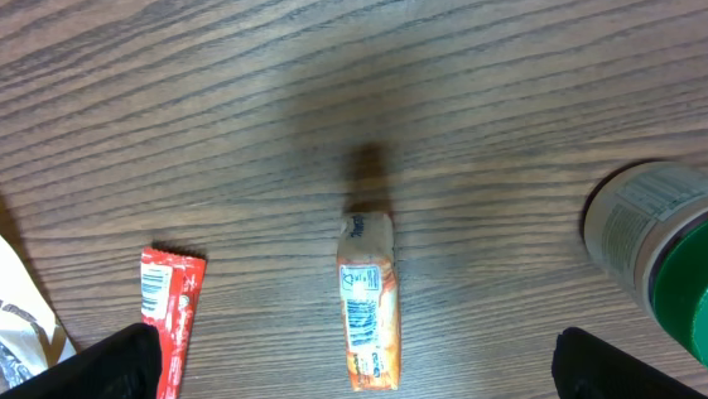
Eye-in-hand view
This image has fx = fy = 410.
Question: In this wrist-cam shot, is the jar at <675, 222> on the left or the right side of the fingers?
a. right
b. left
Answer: a. right

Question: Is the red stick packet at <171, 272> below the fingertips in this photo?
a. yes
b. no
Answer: b. no

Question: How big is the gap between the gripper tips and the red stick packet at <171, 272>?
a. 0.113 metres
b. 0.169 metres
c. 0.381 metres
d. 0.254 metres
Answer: b. 0.169 metres

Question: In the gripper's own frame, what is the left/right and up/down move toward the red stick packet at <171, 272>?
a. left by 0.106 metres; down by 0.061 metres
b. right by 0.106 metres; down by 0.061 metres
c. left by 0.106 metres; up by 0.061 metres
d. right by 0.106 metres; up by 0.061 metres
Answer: a. left by 0.106 metres; down by 0.061 metres

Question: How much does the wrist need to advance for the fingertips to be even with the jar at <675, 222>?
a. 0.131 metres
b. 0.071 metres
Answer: b. 0.071 metres

